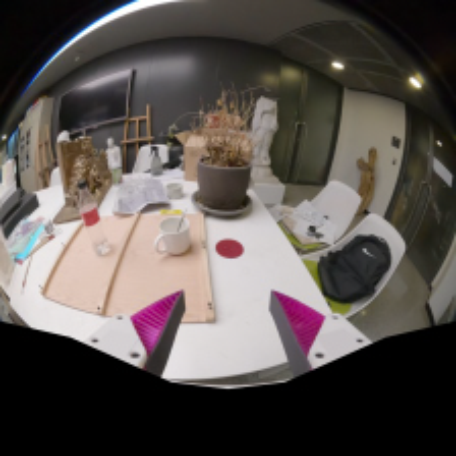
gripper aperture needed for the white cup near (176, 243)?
0.079m
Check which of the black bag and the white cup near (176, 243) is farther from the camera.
the black bag
